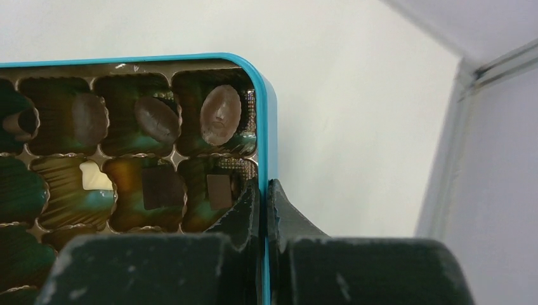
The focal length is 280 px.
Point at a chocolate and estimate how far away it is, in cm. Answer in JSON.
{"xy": [221, 107], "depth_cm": 15.7}
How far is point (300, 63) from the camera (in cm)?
35.7
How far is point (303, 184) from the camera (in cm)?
32.2
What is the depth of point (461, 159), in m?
0.432
